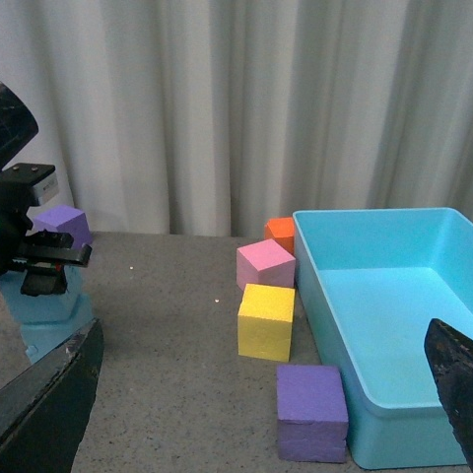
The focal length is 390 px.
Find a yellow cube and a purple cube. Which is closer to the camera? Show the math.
Yellow cube: pixel (266, 310), depth ≈ 43.6 cm
Purple cube: pixel (309, 393), depth ≈ 34.4 cm
Depths: 34.4 < 43.6
Closer: purple cube
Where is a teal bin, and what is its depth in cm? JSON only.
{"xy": [379, 273], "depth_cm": 60.1}
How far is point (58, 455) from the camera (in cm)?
7.8
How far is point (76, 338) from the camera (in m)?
0.088
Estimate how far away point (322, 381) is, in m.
0.354
